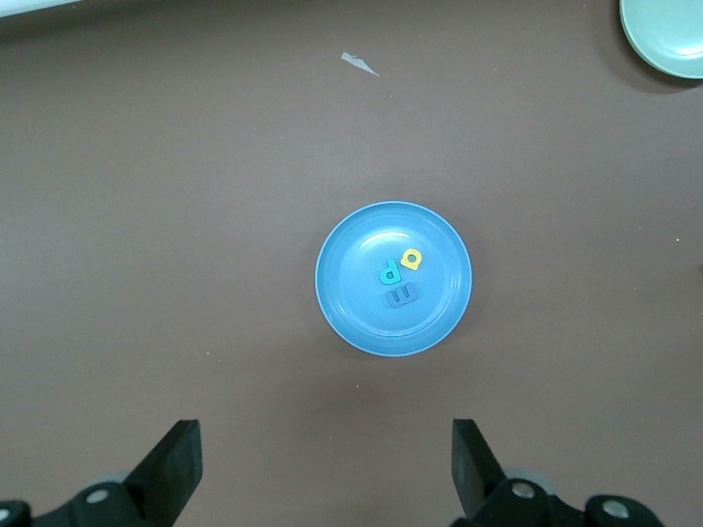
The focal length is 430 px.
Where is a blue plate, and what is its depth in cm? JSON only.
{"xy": [393, 264], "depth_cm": 54.9}
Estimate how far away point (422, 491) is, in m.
0.580
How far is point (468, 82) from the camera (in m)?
0.543
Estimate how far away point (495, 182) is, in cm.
55.1
